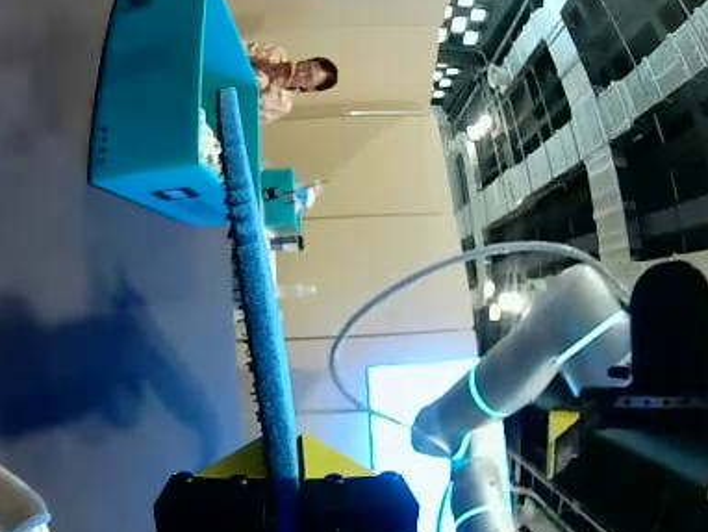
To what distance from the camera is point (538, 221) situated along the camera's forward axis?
557.2 cm

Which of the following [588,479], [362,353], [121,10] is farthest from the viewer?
[588,479]

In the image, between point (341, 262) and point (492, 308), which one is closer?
point (341, 262)

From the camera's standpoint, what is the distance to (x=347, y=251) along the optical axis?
2481 mm

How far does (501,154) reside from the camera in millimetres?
6118

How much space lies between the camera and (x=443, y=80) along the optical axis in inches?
252.45

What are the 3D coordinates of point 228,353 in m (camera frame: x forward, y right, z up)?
(0.949, -0.317, -0.223)

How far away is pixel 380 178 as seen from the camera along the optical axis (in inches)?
104.52

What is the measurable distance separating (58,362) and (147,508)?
281 mm

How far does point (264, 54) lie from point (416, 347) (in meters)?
1.835

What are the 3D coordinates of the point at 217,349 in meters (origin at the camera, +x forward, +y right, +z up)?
(0.852, -0.312, -0.193)

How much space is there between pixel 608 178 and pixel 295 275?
12.484 feet

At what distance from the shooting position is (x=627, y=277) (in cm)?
361.2

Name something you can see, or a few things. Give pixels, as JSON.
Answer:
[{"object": "insole", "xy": [254, 278]}]

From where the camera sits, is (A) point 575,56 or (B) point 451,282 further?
(A) point 575,56

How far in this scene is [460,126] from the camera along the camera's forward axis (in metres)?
7.075

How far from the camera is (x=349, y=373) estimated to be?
2.237 meters

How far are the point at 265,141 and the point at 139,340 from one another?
95.68 inches
